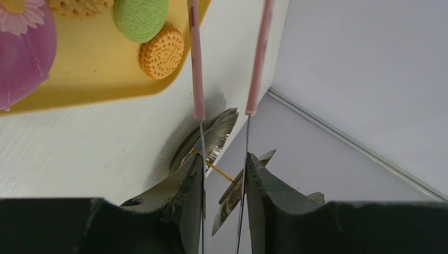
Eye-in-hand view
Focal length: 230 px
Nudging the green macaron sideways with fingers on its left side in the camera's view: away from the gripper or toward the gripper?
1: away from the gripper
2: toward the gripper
2

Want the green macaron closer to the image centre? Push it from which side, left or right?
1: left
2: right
1

